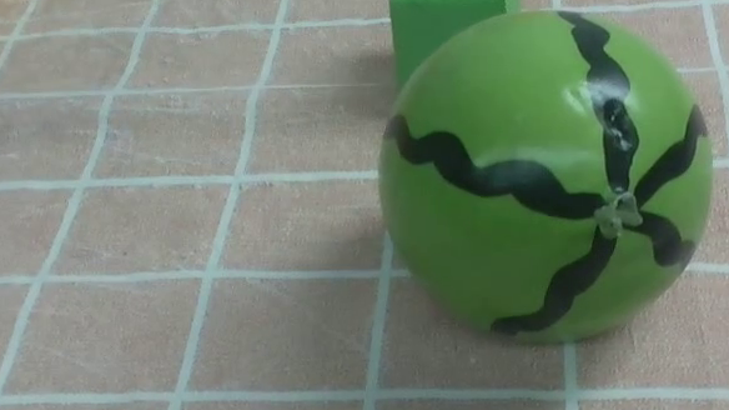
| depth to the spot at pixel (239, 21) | 40.6 centimeters. |
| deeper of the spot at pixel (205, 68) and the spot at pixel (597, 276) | The spot at pixel (205, 68). |
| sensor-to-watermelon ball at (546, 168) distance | 23.1 centimeters. |
